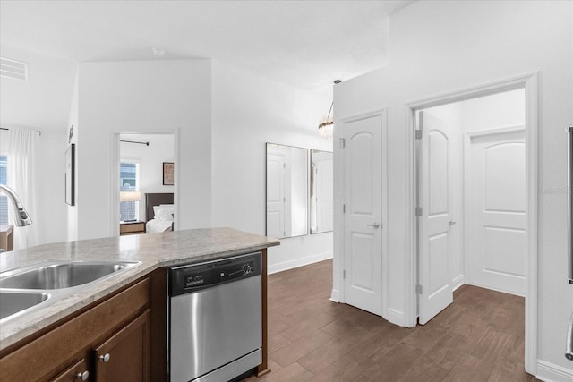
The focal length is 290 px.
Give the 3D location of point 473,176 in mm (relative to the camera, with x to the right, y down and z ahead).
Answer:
(2351, -180, 3709)

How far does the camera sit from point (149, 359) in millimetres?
1532

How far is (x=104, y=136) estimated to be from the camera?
372 centimetres

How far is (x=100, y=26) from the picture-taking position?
117 inches

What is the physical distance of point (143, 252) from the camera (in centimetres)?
167

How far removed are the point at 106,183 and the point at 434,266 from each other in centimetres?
388

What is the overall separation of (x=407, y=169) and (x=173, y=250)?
2.02 meters

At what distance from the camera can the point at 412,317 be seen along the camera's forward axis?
262 centimetres

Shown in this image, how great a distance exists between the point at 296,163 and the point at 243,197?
3.81 ft

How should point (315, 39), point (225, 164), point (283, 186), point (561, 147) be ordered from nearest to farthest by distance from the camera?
1. point (561, 147)
2. point (315, 39)
3. point (225, 164)
4. point (283, 186)

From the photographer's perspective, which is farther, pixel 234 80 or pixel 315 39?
pixel 234 80

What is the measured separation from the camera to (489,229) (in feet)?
11.9

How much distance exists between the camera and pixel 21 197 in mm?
5980

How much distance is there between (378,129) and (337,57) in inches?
55.8

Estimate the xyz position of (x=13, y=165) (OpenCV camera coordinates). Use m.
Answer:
(-5.48, -0.52, 5.92)

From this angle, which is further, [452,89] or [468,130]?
[468,130]

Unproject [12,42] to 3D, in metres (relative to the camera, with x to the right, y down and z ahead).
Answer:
(-2.98, -1.62, 3.21)

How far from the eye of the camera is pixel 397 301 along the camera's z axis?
8.82 ft

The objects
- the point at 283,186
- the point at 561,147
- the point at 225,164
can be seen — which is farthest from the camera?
the point at 283,186

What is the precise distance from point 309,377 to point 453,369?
0.99 m

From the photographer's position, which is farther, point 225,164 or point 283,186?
point 283,186

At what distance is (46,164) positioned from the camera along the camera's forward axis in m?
6.36

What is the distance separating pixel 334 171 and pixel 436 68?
136cm
